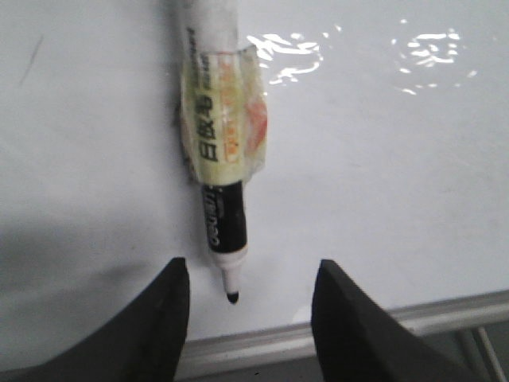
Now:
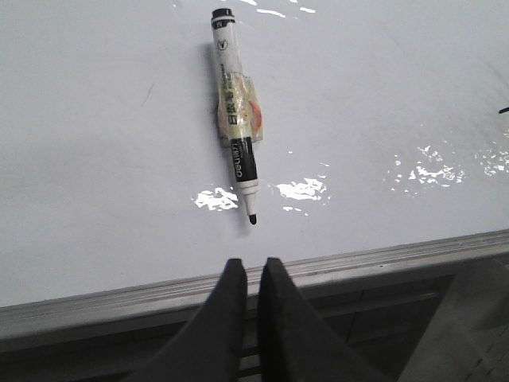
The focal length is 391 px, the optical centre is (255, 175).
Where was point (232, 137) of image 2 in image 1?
[206, 181]
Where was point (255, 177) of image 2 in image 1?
[242, 244]
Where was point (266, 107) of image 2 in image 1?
[279, 97]
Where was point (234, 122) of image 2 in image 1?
[210, 157]
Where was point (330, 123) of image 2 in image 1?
[389, 129]
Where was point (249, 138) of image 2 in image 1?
[238, 184]
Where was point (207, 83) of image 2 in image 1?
[161, 43]
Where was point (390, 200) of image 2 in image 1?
[449, 245]
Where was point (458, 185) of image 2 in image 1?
out of view
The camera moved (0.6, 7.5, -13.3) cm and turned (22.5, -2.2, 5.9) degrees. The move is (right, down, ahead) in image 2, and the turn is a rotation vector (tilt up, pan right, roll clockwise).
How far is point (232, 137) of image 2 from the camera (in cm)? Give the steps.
Same point in image 1: (206, 181)
Lens distortion: small
With the camera's turn undone = (206, 181) rotated by (-22.5, 2.2, -5.9) degrees = (227, 348)
Shift in y = 348 - 137 = 211 px
Pixels from centre = 348 - 175 = 173 px
Depth = (focal length * move down - pixels from centre * move ahead) / shift = (391 * 7.5 - 173 * (-13.3)) / 211 = (2932.5 - (-2300.9)) / 211 = 5233.4 / 211 = 24.8 cm
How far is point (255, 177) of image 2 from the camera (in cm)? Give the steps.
Same point in image 1: (242, 244)
Lens distortion: small
With the camera's turn undone = (242, 244) rotated by (-22.5, 2.2, -5.9) degrees = (274, 424)
Shift in y = 424 - 177 = 247 px
Pixels from centre = 424 - 175 = 249 px
Depth = (focal length * move down - pixels from centre * move ahead) / shift = (391 * 7.5 - 249 * (-13.3)) / 247 = (2932.5 - (-3311.7)) / 247 = 6244.2 / 247 = 25.3 cm
